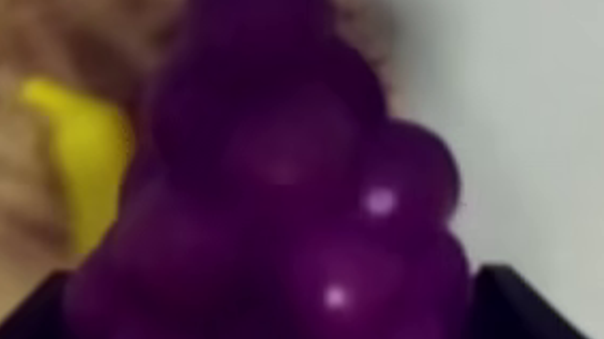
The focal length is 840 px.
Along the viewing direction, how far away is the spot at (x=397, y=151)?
4.1 in

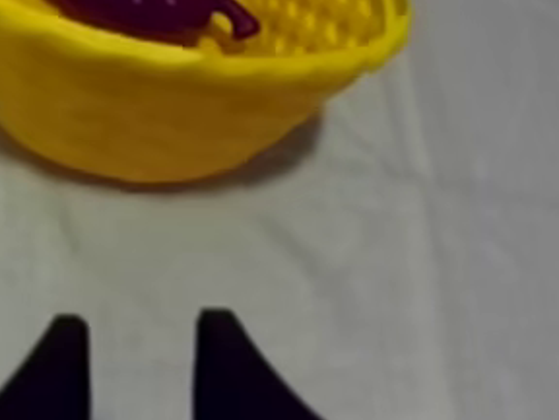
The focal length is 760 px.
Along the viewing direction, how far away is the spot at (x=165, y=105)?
10.1 in

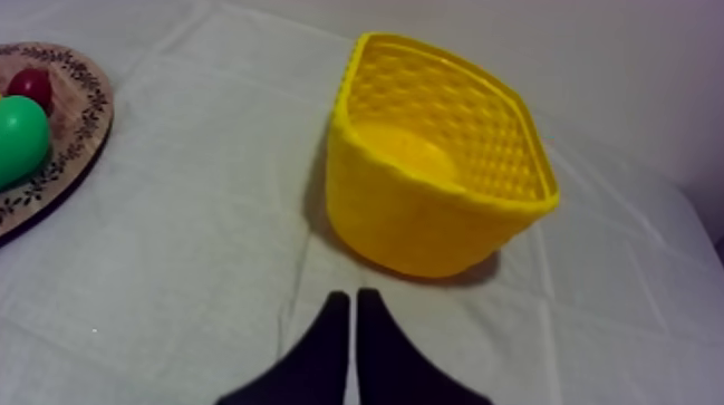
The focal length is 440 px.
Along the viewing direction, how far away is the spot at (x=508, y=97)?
16.1 in

